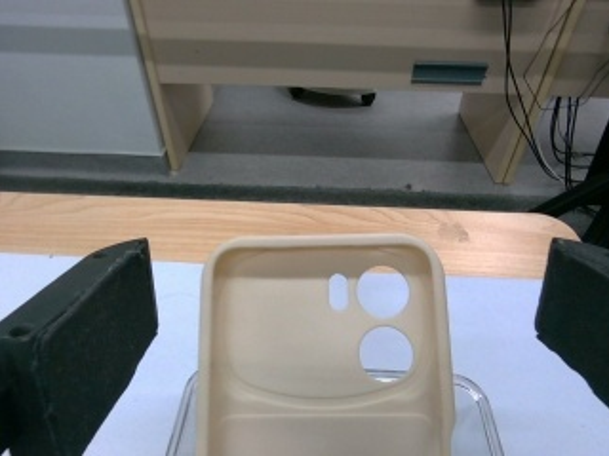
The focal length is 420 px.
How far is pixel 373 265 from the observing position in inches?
5.74

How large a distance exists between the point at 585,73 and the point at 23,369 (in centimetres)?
147.3

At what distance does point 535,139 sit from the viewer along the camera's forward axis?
4.630 ft

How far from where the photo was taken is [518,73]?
1.182m

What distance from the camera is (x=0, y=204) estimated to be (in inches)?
14.44

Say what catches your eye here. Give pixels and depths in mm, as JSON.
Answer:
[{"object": "beige phone case", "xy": [326, 350], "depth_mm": 141}]

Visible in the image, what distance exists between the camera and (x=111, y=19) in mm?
1164

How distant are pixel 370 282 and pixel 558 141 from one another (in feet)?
4.639

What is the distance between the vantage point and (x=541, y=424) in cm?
19.7

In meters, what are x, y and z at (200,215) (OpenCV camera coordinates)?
(-0.087, -0.010, 0.349)

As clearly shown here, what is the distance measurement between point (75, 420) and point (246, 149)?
5.291ft

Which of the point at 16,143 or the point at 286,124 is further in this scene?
the point at 286,124

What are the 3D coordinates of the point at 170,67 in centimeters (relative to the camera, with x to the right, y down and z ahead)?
(-41.2, -49.5, 127.1)

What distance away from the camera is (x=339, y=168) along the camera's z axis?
1.526m

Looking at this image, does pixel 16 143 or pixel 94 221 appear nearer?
pixel 94 221

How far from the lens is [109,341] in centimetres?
6.9

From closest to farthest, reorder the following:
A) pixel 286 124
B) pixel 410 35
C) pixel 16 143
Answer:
pixel 410 35, pixel 16 143, pixel 286 124

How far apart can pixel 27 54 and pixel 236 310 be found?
1.472 metres
